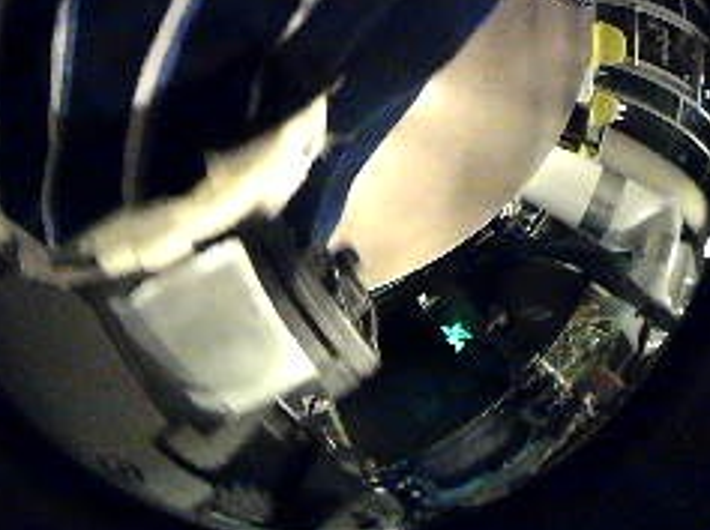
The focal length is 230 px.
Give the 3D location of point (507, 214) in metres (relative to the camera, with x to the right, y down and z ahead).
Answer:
(0.248, -0.052, 0.344)

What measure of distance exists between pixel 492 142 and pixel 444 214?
47mm

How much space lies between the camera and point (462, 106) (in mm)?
77

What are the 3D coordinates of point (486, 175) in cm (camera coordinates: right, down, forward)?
(7.9, -4.3, 12.1)

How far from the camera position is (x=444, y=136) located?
8.3 cm

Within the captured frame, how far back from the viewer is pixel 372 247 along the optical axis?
0.109 m

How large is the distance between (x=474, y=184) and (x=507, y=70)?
64mm

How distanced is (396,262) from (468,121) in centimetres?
7.9

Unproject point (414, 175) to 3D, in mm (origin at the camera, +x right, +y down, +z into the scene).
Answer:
(26, -34, 89)

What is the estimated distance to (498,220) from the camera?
341 mm

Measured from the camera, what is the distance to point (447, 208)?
0.119 metres

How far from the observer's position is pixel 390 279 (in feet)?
0.462

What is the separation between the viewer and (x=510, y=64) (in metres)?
0.074

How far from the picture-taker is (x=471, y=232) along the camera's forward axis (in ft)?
0.521

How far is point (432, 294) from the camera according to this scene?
29.4cm
